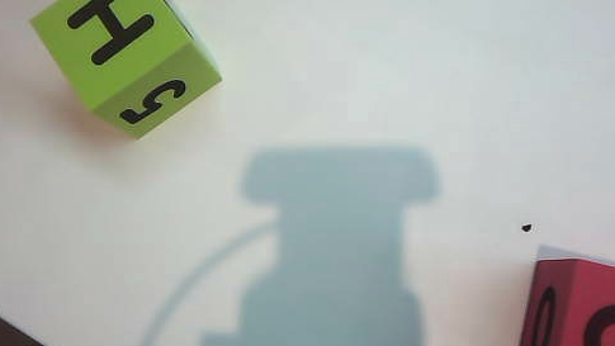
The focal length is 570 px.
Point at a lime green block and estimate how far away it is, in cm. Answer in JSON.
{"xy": [122, 47], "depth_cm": 23.7}
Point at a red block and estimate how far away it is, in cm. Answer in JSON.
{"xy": [606, 339], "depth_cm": 19.7}
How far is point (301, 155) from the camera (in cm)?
27.1
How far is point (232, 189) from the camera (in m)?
0.27
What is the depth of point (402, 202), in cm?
26.1
